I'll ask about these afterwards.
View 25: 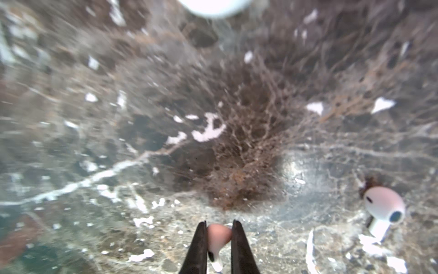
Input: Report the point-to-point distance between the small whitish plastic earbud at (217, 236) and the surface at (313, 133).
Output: About 7.7 centimetres
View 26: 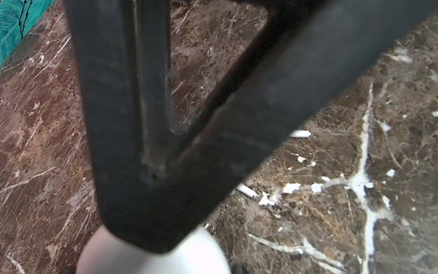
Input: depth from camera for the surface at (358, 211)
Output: About 26.9 centimetres
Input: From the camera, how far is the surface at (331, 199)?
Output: About 27.6 centimetres
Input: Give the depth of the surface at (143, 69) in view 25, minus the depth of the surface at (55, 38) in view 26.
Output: -38.8 centimetres
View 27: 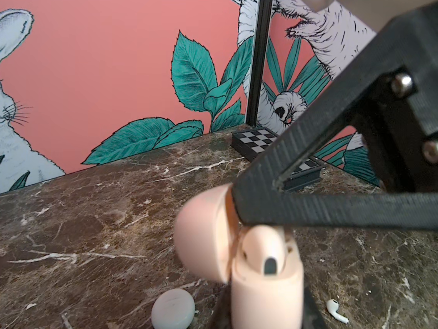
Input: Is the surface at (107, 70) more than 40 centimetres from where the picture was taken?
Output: Yes
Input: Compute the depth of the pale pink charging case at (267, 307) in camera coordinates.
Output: About 6.6 centimetres
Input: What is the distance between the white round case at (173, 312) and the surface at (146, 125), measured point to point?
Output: About 48.2 centimetres
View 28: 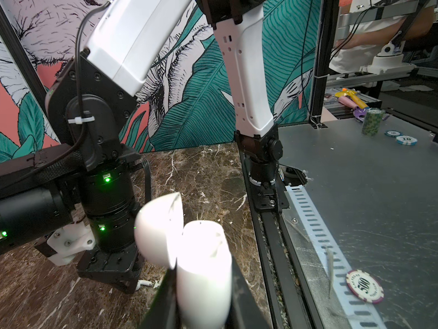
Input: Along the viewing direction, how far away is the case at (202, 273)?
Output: About 6.2 centimetres
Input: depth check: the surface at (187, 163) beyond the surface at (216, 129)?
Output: No
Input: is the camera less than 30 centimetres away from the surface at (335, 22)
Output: No
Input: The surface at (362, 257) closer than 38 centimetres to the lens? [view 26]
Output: Yes
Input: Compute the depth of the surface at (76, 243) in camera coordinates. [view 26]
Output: About 28.8 centimetres
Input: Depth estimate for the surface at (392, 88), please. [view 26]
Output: About 31.6 centimetres
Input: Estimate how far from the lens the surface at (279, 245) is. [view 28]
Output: About 34.8 centimetres
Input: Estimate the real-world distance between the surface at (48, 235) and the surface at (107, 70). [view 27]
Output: About 32.5 centimetres
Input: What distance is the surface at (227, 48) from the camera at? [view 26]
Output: About 38.0 centimetres
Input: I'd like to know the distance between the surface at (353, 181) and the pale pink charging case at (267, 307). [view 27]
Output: About 65.2 centimetres
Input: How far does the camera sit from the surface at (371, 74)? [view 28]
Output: About 102.7 centimetres
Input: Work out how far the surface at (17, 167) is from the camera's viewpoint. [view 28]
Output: About 14.2 centimetres
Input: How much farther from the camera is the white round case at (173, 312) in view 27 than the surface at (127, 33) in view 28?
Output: 17.4 centimetres
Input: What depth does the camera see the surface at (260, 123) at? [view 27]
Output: About 95.8 centimetres
